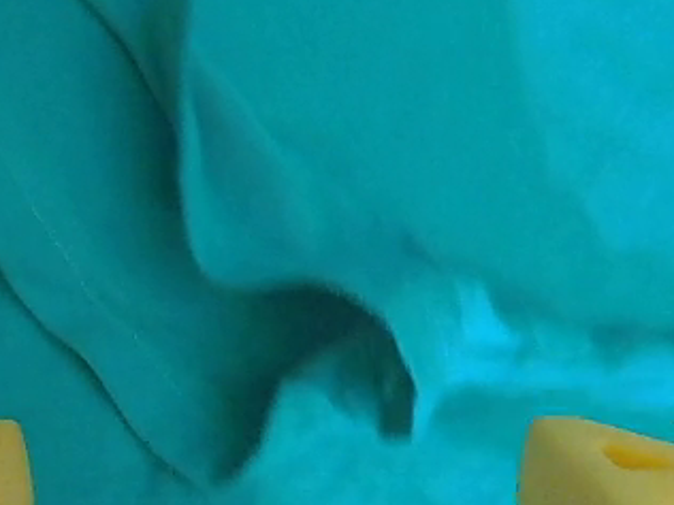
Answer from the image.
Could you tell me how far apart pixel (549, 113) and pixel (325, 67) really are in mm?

around 87 millimeters

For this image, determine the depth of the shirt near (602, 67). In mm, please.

around 273 millimeters

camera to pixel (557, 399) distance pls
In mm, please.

around 251 millimeters

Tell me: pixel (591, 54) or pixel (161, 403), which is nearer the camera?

pixel (161, 403)

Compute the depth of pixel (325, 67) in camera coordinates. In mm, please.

around 197 millimeters

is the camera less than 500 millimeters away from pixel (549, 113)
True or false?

true

